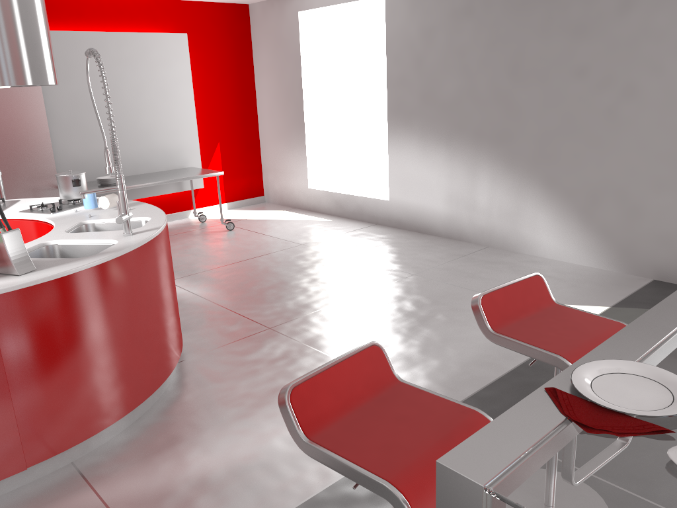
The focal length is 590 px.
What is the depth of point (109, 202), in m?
3.605
